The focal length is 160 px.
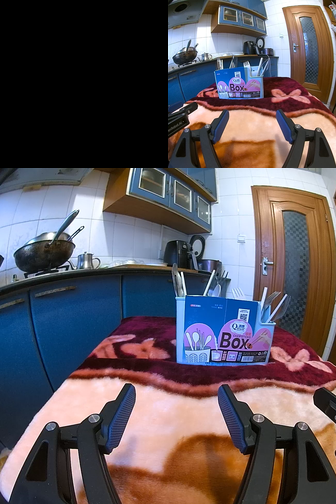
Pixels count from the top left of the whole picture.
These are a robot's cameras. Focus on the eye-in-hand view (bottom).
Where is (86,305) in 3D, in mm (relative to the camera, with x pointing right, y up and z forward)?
(-300, 116, 526)

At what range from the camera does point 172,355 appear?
12.29 inches

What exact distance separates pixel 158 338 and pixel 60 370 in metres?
0.411

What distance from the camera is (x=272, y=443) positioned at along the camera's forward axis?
48mm

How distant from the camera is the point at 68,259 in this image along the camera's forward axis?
0.583 meters

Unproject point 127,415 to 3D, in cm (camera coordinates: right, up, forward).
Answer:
(-2.8, -5.3, 9.6)

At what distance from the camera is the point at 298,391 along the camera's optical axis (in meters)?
0.173

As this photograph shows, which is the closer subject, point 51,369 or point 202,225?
point 51,369

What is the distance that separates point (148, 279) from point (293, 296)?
4.250 ft

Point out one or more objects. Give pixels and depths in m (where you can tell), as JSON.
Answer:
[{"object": "blanket", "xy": [181, 413], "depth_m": 0.164}, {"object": "wok", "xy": [45, 250]}]

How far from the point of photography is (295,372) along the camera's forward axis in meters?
0.221

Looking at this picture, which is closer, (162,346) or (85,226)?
(162,346)

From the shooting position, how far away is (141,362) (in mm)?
265

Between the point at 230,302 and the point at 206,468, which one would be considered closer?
the point at 206,468

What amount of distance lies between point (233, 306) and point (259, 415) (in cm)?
19.2

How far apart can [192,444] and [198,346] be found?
16.2 cm

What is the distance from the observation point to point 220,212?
1.282m

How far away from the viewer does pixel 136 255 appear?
119.3cm
